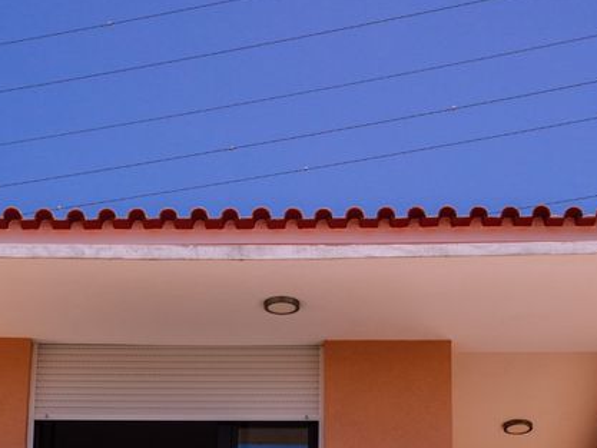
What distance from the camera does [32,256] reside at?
12.4 m

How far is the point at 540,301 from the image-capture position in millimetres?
13119

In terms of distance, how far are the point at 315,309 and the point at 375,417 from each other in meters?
1.07

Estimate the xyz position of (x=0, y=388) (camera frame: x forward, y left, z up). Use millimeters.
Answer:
(13901, 2260, -1250)

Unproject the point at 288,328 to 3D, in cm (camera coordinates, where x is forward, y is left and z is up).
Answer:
(1379, 8, -79)

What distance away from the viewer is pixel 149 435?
14486mm

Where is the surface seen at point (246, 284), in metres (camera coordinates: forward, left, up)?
(12.80, 0.36, -0.42)

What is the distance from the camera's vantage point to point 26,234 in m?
12.9

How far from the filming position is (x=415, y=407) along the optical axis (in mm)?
13795

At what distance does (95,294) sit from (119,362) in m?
1.34

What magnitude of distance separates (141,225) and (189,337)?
1407 mm

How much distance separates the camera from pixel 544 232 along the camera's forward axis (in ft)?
41.6

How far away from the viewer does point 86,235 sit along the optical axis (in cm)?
1290

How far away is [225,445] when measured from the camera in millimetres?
13987

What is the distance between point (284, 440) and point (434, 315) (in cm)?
158

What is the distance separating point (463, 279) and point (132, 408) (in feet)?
9.77

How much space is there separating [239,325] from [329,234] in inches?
50.1

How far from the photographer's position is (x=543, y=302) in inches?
517
